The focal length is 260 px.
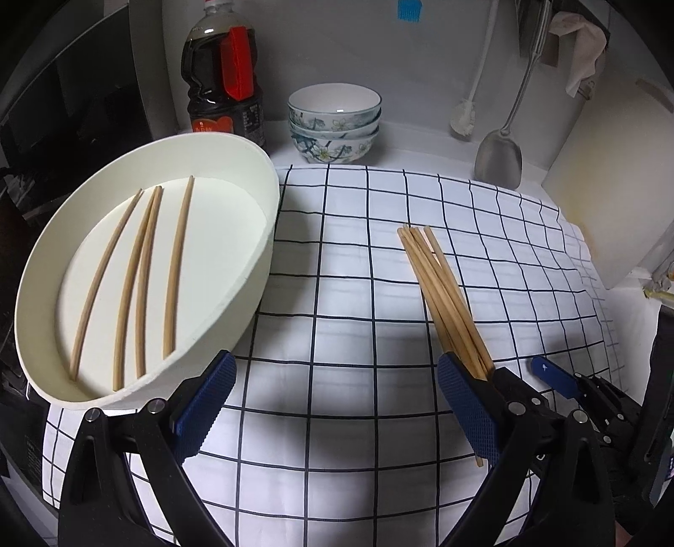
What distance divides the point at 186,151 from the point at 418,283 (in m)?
0.29

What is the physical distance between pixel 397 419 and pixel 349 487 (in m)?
0.06

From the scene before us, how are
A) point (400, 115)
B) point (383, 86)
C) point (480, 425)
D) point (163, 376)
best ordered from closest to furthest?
point (480, 425) → point (163, 376) → point (383, 86) → point (400, 115)

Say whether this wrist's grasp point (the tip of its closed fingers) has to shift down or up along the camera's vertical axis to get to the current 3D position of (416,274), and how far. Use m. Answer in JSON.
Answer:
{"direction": "up", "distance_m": 0.041}

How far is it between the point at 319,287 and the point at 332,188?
0.407ft

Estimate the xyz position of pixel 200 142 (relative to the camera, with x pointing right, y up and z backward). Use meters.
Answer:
(-0.150, 0.153, -0.226)

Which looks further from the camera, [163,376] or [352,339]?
[352,339]

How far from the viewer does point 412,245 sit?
0.24 metres

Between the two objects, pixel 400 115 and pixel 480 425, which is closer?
pixel 480 425

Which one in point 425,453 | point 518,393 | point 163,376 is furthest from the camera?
point 425,453

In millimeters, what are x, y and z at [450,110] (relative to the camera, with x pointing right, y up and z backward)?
(183, 276, -320)

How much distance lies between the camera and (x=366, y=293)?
21.9 centimetres

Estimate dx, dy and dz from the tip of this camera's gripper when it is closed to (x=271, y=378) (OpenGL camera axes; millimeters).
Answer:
(-47, -35, -42)

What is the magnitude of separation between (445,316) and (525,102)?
41.9 cm

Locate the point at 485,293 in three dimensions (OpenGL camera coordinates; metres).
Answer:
(0.149, -0.012, -0.230)

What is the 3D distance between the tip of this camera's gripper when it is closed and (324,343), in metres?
0.06

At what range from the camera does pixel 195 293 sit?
0.587 ft

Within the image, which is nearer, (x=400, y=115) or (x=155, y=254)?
(x=155, y=254)

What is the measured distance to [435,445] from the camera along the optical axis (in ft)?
0.50

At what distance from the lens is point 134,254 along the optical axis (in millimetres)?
188

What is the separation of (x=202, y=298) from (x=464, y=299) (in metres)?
0.22

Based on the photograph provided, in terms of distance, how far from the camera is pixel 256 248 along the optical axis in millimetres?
135

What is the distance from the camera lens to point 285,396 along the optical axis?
165 millimetres

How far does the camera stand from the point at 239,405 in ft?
0.52

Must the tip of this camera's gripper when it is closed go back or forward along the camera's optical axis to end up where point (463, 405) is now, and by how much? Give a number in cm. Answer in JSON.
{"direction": "back", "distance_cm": 5.1}

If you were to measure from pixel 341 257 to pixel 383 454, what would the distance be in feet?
0.56

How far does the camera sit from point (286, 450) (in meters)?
0.14
